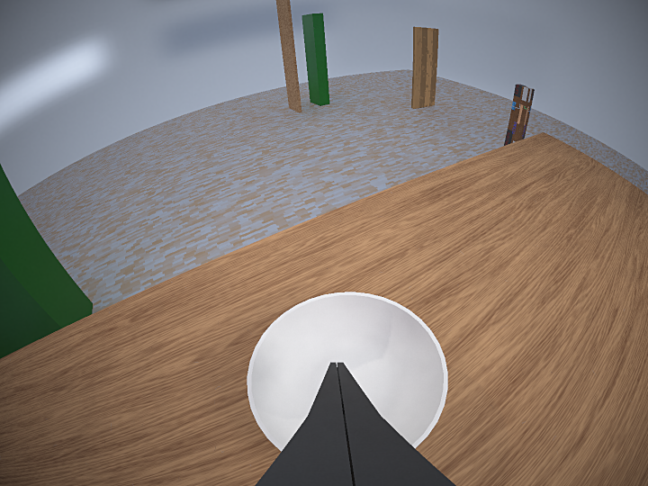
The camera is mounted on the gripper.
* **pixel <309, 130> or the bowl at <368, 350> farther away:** pixel <309, 130>
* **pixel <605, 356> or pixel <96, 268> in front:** pixel <605, 356>
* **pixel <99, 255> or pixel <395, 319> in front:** pixel <395, 319>
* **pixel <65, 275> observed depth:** 101 centimeters
